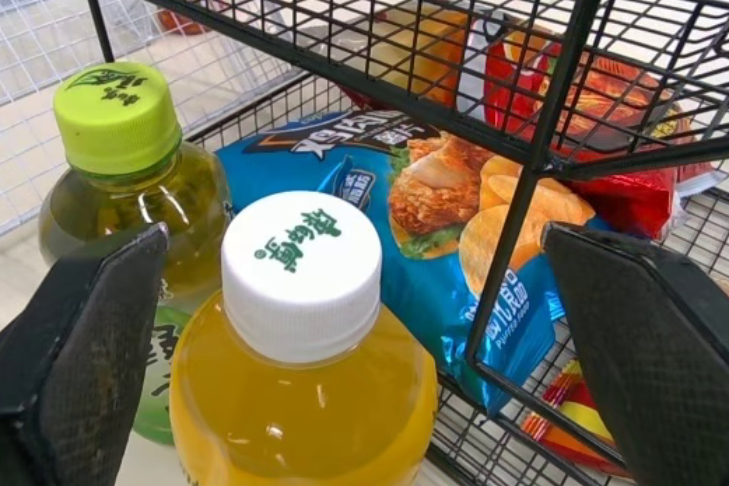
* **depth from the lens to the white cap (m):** 0.100
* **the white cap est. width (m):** 0.028
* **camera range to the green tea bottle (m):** 0.150
